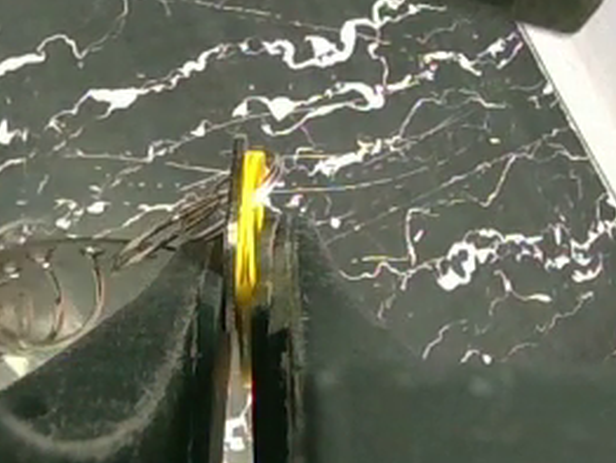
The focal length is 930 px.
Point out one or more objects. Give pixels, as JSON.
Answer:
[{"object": "keyring", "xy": [10, 287]}, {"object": "yellow-headed key", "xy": [248, 193]}]

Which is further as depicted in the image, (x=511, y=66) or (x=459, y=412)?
(x=511, y=66)

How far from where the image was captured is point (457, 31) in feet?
2.264

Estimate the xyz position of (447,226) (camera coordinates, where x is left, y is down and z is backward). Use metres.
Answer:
(-0.094, -0.004, -0.628)

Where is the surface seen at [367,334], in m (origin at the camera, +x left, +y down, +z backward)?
(-0.006, 0.010, -0.094)

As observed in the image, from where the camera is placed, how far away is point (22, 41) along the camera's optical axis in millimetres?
502

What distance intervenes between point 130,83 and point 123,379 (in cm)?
46.5

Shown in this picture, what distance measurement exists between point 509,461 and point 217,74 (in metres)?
0.543

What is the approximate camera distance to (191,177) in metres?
0.536

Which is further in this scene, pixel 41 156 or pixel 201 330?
pixel 41 156

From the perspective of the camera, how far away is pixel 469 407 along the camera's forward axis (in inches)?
1.46

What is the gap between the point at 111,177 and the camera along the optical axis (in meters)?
0.509

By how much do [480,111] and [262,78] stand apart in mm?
185

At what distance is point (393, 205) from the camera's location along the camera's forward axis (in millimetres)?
608

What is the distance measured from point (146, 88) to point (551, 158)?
328 mm

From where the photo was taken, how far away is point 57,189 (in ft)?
1.607

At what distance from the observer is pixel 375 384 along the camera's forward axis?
38mm
